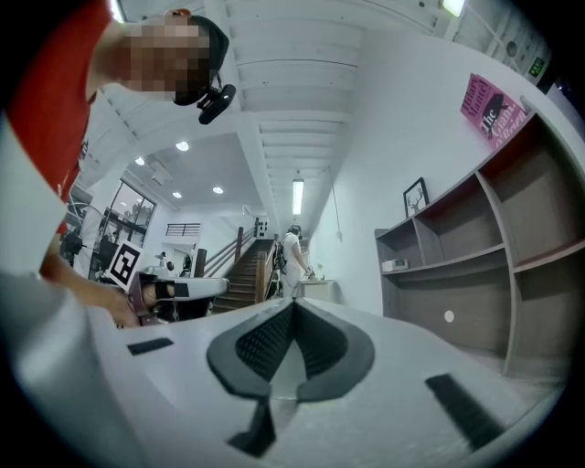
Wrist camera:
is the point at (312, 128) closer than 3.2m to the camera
Yes.
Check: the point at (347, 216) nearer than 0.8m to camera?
No.
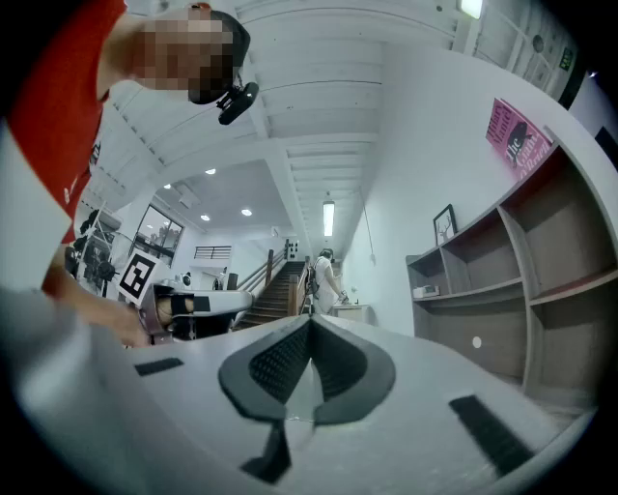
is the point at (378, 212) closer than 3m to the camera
Yes.
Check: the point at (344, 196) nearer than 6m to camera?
Yes.
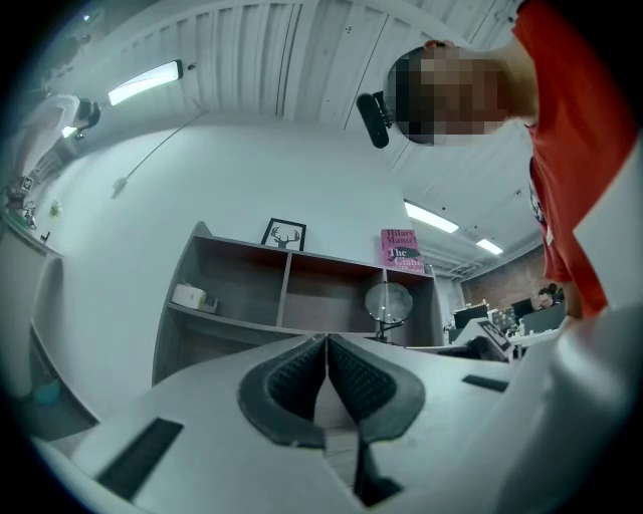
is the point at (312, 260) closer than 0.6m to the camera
Yes.
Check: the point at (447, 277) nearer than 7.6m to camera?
Yes.
